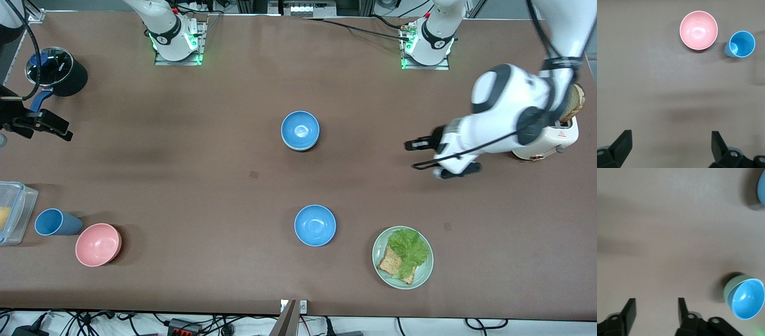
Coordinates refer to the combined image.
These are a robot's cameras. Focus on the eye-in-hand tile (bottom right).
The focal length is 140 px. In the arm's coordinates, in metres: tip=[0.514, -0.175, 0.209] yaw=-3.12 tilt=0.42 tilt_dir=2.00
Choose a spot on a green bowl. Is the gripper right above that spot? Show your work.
Green bowl: at (729, 287)
Where the gripper would land: (646, 240)
Offset right in the image ≈ 0.245 m
Offset up in the image ≈ -0.164 m
Image right, in the arm's axes = (cos(yaw), sin(yaw)) = (cos(-3.12), sin(-3.12)) = (-1.000, -0.022)
Image up, in the arm's axes = (-sin(yaw), cos(yaw)) = (0.022, -1.000)
Move = offset right · image right + offset up · image up = 0.245 · (-1.000, -0.022) + (-0.164) · (0.022, -1.000) = (-0.249, 0.159) m
Target = tip + move = (0.514, -0.175) + (-0.249, 0.159) = (0.265, -0.016) m
Length of the move = √((-0.249)² + 0.159²) = 0.295 m
Lined up (within 0.02 m)? 0.295 ≥ 0.02, so no
